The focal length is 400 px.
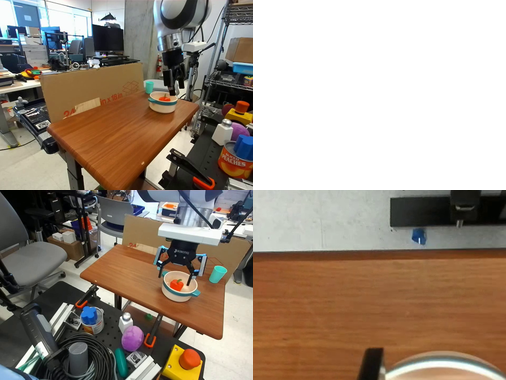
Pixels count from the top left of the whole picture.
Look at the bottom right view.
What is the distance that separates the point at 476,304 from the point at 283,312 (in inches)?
5.23

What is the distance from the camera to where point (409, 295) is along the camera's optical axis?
10.49 inches

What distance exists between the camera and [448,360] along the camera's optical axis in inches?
7.86

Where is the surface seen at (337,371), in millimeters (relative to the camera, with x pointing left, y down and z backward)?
(29, 60, -276)

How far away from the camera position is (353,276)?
27.5 centimetres

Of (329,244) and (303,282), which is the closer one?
(303,282)

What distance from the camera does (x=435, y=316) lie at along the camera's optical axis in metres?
0.263

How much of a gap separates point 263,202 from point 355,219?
0.246 meters

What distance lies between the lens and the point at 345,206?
1036mm

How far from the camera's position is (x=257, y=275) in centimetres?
28.8

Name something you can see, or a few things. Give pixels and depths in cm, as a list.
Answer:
- bowl (455, 365): 19.6 cm

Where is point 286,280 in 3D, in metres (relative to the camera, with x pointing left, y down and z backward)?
(0.063, -0.003, -0.284)

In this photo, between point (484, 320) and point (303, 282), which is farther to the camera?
point (303, 282)

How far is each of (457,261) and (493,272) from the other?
0.082ft

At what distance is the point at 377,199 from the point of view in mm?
1018

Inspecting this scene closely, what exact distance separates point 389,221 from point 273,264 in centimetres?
74.6

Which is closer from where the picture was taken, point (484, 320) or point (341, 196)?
point (484, 320)

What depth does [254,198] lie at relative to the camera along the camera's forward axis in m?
1.086
